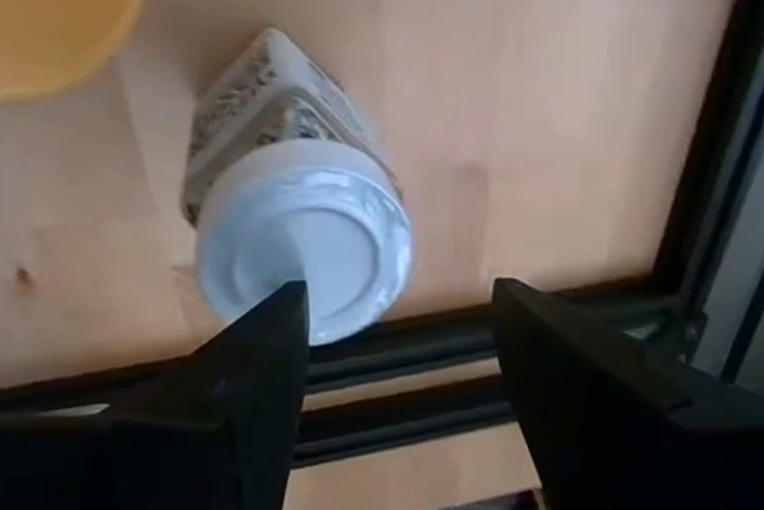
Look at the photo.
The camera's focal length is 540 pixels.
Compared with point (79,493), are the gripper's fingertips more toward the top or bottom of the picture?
The gripper's fingertips are closer to the top edge than point (79,493).

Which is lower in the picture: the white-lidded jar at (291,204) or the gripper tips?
The gripper tips are lower in the picture.

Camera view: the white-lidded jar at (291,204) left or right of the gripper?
I'd say left.

